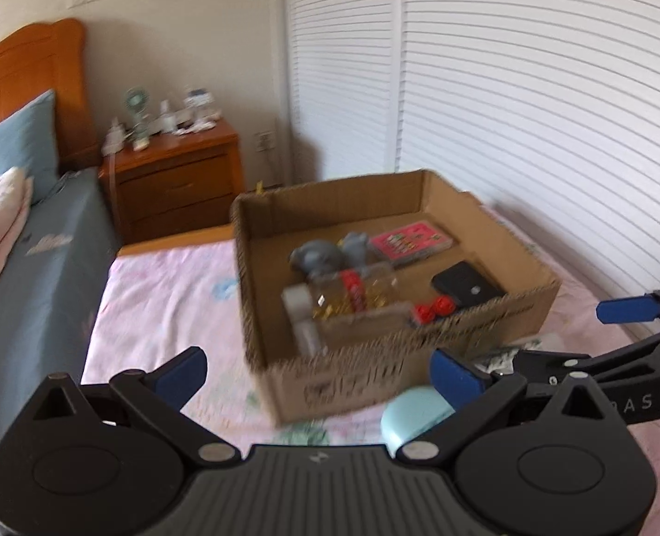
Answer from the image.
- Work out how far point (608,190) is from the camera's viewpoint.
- 15.1 in.
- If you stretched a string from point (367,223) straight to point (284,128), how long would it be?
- 49.0 in.
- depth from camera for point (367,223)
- 17.4 in.
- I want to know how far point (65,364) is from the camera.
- 16.9 in.
